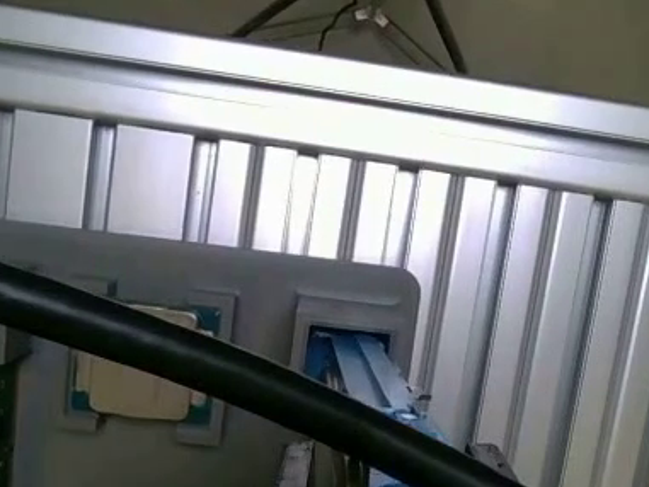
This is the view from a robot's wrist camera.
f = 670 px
The 3D distance between the surface at column 154, row 472 and the surface at column 435, row 51 comes to 887 millimetres.
The distance between the lens and the surface at column 239, row 159 is 266 millimetres.
The surface at column 396, row 183 sits 269 millimetres from the camera.
By my estimate, the surface at column 220, row 45 is 264 millimetres from the camera.
A straight line from the surface at column 620, row 97 to the surface at column 396, row 183 would be 1025 millimetres long.
distance from the surface at column 239, row 159 to the surface at column 235, row 171 is roughly 5 millimetres
